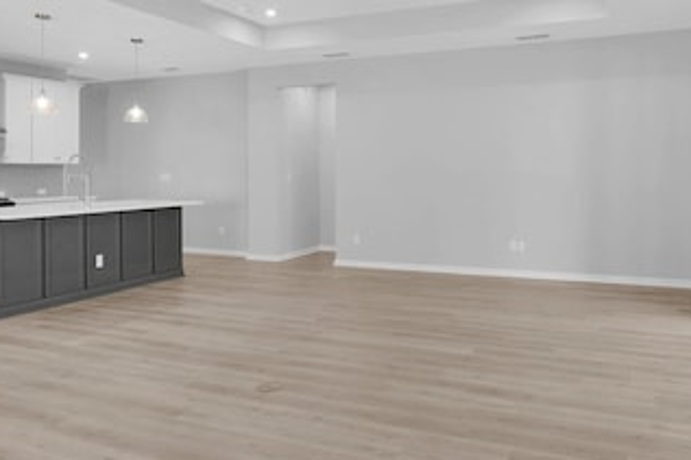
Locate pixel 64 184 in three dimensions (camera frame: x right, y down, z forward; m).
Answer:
(-4.02, -0.68, 9.37)

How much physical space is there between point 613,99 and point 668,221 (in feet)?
4.56

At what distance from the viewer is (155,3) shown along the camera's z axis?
5821mm

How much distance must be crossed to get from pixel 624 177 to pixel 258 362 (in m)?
4.58

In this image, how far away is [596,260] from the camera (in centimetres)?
705

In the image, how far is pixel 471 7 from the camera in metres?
6.42

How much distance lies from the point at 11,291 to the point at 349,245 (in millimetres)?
3953

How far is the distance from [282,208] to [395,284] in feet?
8.36

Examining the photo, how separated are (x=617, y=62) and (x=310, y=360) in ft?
15.6

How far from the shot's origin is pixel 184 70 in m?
9.03

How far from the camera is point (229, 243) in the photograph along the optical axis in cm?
959

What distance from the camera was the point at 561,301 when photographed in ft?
19.8

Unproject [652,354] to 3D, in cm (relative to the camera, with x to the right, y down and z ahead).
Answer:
(205, 81, 438)

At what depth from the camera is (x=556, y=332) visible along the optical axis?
195 inches

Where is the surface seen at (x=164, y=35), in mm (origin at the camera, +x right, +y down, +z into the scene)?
(-1877, -2030, 6635)

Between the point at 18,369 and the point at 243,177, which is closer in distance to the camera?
the point at 18,369

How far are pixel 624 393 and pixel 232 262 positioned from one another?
6.00 metres

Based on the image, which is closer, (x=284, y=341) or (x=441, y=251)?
(x=284, y=341)

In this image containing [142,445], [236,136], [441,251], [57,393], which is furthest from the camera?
[236,136]

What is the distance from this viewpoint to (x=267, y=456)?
9.57 ft

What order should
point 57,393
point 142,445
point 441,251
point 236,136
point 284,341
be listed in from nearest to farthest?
point 142,445, point 57,393, point 284,341, point 441,251, point 236,136

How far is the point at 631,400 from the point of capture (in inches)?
140

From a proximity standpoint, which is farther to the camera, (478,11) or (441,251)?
(441,251)
